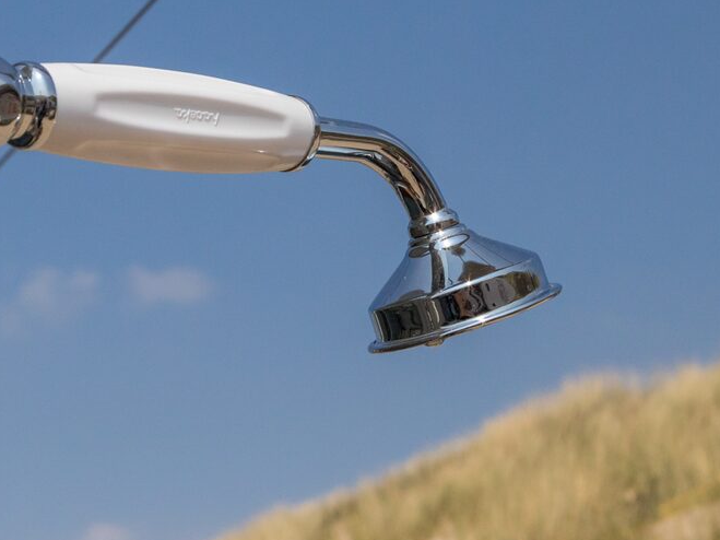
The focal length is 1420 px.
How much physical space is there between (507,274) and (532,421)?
7806 millimetres

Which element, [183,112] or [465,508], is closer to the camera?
[183,112]

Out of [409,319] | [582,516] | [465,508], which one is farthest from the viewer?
[465,508]

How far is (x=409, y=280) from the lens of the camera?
177cm

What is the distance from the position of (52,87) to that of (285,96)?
32 centimetres

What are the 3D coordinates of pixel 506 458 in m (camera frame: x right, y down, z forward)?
(0.83, 1.07, 8.19)

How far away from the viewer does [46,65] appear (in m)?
1.38

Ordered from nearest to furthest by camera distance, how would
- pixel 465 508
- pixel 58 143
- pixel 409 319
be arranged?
1. pixel 58 143
2. pixel 409 319
3. pixel 465 508

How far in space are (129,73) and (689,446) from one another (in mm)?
5628

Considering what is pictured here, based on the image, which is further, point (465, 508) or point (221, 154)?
point (465, 508)

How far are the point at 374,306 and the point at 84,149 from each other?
493 millimetres

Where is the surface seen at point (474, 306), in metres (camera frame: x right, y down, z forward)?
(0.14, 0.04, 1.72)

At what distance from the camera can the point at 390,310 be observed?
1767 mm

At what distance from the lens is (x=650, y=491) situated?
20.7 feet

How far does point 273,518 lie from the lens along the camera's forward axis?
404 inches

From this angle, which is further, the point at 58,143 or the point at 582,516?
the point at 582,516

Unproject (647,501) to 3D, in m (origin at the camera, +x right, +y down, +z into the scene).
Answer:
(1.24, 0.99, 6.23)

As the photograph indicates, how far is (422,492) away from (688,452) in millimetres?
1935

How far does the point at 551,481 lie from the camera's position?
679 cm

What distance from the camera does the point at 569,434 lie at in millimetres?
8400

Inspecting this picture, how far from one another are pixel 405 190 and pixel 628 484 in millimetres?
4933

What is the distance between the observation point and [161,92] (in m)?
1.45

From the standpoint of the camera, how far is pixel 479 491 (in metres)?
7.56
